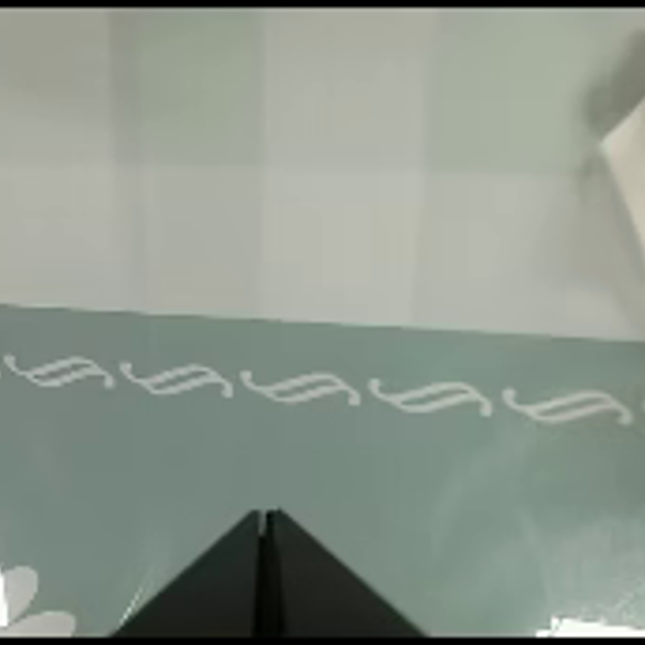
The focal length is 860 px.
Query: Give me the depth of the spot at pixel (x=598, y=125).
Result: about 22.1 cm
Query: Give me the depth of the spot at pixel (x=125, y=196).
Result: about 23.7 cm
Query: Give me the depth of the spot at pixel (x=129, y=148).
Result: about 23.3 cm
